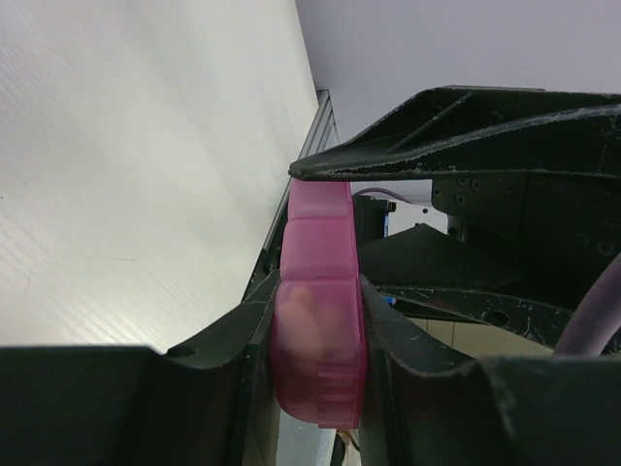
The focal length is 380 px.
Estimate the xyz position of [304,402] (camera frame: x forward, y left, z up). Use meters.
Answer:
(0.096, 0.003, -0.043)

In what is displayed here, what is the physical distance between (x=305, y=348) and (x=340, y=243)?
0.04 metres

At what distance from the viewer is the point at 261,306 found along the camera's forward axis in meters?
0.10

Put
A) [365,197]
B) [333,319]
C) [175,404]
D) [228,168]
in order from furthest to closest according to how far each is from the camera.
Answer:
[365,197] > [228,168] > [333,319] > [175,404]

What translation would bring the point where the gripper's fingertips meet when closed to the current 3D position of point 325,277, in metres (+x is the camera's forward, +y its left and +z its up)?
(-0.043, -0.002, 0.007)

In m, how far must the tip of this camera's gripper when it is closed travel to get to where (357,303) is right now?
0.05

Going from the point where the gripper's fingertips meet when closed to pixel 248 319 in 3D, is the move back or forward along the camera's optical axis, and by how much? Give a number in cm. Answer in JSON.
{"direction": "back", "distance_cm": 5.4}

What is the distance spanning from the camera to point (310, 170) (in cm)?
13.9

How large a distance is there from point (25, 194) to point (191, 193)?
0.15 metres

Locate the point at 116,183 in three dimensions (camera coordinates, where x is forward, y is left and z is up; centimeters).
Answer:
(26.4, 13.9, 3.5)

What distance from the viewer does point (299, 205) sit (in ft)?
0.43

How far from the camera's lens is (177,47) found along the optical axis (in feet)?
1.04

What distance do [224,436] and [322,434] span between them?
0.80 metres

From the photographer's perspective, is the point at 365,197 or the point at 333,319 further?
the point at 365,197

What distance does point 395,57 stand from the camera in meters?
0.65

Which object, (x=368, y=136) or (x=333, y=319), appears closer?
(x=333, y=319)

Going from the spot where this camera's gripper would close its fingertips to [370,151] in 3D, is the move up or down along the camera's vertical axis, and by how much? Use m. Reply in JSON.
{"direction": "up", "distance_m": 0.051}

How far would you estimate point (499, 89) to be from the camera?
144 millimetres

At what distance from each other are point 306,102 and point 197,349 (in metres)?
0.60

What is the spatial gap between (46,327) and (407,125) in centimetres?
22.8

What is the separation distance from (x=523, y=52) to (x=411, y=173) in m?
0.62

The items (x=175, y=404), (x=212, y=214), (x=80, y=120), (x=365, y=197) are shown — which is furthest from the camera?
(x=365, y=197)

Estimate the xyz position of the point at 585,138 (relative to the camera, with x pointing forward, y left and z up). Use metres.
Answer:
(0.111, -0.080, 0.028)

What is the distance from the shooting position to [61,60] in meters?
0.22

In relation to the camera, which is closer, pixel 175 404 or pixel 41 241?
pixel 175 404

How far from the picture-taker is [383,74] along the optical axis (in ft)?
2.23

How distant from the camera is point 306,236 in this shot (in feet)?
0.39
